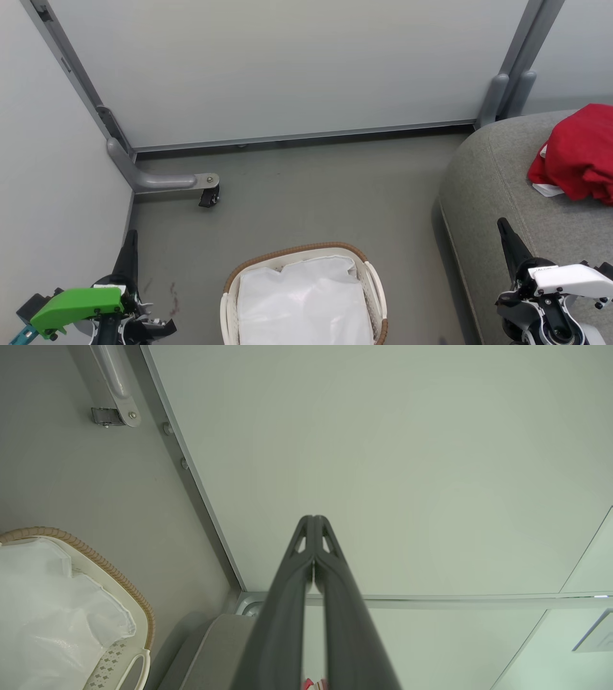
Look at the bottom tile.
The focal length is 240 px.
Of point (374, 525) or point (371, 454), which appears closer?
point (371, 454)

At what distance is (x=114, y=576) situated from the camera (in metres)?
0.347

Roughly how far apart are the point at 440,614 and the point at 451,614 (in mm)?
37

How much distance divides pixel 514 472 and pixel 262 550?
0.722 metres

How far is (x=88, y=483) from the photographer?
44.3 cm

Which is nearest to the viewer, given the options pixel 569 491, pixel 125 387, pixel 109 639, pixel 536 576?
pixel 109 639

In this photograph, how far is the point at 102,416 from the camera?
45.2cm

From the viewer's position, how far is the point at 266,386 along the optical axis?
51.4cm

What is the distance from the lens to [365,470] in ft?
1.929

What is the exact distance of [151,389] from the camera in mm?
598

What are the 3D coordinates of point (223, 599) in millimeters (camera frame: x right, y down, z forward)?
(-319, 335, 886)

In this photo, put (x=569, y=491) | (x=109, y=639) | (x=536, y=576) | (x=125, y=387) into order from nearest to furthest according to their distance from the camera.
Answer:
(x=109, y=639) < (x=125, y=387) < (x=569, y=491) < (x=536, y=576)

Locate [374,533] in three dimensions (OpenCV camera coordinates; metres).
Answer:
(0.200, 0.067, 0.693)

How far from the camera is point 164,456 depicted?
640mm

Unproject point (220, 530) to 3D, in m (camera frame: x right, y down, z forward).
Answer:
(-0.280, 0.064, 0.759)

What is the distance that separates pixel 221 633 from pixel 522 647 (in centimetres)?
112.1

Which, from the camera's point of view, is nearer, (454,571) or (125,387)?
(125,387)

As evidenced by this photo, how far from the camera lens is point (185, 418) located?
57.4 centimetres

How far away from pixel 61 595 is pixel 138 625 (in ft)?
0.420

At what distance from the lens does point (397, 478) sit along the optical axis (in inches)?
23.06

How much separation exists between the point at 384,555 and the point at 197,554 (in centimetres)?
59.7

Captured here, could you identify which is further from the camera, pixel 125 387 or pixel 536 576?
pixel 536 576

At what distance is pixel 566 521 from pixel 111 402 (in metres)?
1.114
